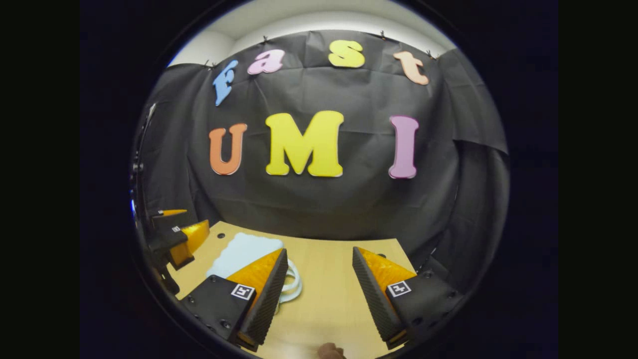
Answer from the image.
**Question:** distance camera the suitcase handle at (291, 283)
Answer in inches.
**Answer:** 18.0 inches

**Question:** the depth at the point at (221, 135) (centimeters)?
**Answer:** 77.4 centimeters

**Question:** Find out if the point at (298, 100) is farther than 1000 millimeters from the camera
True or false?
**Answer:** false

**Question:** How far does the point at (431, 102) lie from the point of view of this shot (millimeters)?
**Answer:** 571 millimeters

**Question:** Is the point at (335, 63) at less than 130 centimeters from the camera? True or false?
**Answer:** true

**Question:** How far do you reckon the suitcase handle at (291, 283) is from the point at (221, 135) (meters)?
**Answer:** 0.956 meters

